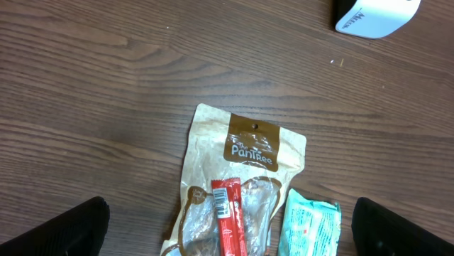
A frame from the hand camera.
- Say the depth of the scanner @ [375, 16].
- 29.7 cm
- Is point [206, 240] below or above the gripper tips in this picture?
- below
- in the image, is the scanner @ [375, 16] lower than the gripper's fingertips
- no
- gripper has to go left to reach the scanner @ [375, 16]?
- no
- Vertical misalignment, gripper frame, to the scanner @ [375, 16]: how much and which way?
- 7.2 cm up
